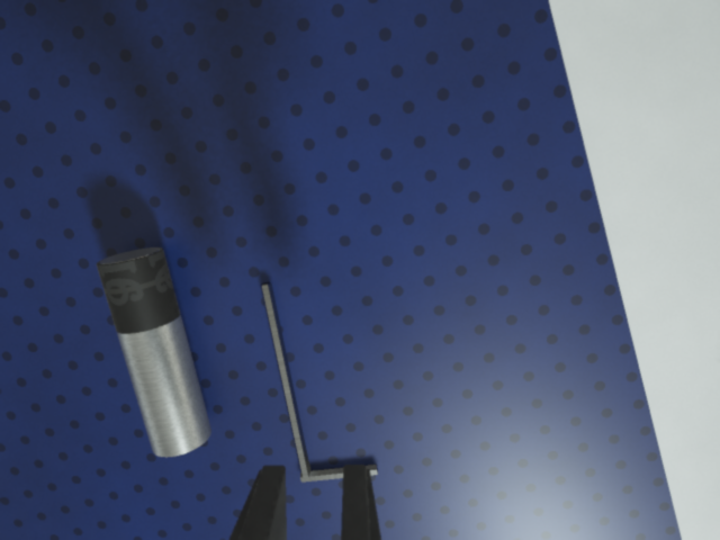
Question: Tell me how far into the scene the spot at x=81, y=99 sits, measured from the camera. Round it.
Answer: That's 0.17 m.

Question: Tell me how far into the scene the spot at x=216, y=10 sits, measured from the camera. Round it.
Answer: That's 0.16 m.

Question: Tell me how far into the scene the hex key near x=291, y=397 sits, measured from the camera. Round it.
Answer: That's 0.19 m.

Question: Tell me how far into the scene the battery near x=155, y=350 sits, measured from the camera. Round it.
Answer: That's 0.17 m.

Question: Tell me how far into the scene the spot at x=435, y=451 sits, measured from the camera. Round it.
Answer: That's 0.20 m.

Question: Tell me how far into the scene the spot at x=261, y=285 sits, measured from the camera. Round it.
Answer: That's 0.18 m.

